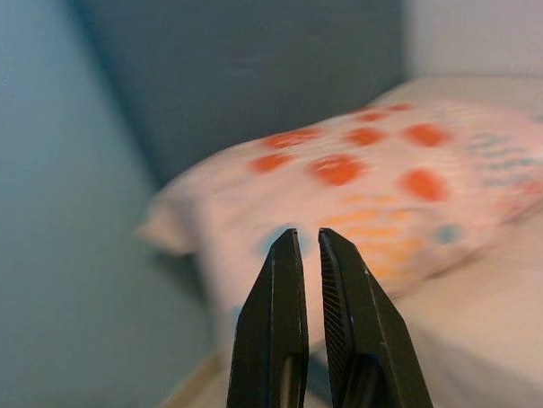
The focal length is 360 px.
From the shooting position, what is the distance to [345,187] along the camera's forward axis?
447 millimetres

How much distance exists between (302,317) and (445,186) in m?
0.444

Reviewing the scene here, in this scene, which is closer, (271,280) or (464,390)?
(271,280)

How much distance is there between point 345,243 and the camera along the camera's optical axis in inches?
3.81

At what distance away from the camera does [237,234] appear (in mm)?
423

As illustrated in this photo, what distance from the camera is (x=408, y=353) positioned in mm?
69

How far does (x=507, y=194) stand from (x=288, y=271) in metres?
0.502

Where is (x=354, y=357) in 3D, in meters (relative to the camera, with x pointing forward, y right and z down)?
(0.068, 0.015, 0.029)

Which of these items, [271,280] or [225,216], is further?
[225,216]

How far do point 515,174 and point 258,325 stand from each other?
0.537 metres

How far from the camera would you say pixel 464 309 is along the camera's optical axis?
437mm

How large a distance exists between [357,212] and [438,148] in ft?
0.592

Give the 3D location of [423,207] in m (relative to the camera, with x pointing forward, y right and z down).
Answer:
(0.435, 0.182, 0.004)

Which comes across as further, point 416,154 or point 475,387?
point 416,154

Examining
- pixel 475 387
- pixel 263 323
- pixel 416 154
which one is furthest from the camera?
pixel 416 154

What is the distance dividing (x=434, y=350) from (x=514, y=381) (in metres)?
0.079

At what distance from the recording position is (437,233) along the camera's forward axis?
43.4cm

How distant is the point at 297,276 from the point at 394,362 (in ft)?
0.087

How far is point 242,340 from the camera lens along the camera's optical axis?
0.072 metres

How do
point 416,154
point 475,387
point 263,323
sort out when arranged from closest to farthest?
point 263,323 < point 475,387 < point 416,154

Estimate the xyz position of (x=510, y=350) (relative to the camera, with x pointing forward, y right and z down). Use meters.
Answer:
(0.399, 0.262, 0.160)

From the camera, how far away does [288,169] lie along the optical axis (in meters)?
0.484

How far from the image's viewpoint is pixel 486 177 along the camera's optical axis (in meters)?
0.479
